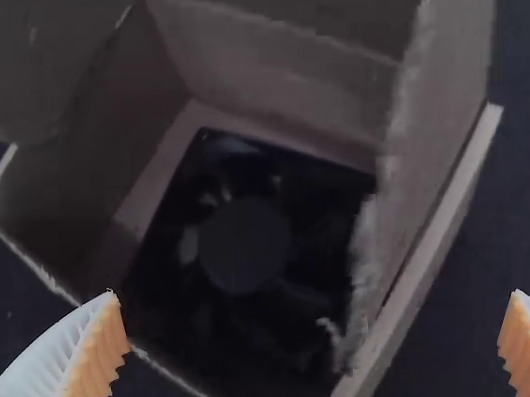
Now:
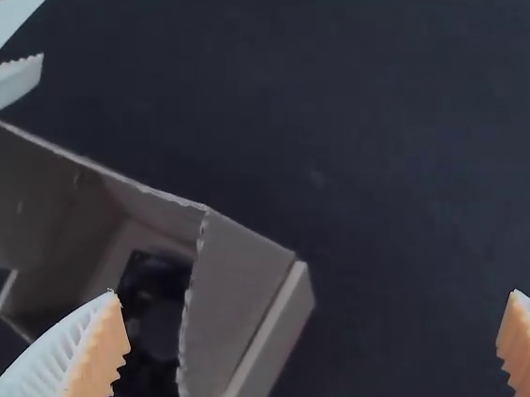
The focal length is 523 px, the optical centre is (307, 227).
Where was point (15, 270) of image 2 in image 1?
[14, 145]
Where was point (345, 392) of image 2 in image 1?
hidden
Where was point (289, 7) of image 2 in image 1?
out of view
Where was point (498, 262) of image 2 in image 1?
out of view
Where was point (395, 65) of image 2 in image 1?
out of view
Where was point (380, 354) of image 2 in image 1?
out of view
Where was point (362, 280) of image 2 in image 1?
[520, 185]
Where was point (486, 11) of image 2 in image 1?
out of view
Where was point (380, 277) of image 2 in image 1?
out of view
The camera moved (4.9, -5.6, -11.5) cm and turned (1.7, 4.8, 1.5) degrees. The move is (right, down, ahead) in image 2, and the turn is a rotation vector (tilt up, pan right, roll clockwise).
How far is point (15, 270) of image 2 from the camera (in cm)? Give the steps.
Match in image 1: (14, 145)
Lens distortion: too large to triangulate
Depth: about 29.3 cm
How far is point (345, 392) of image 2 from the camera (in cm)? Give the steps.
Match in image 1: hidden, so can't triangulate
Depth: about 34.1 cm
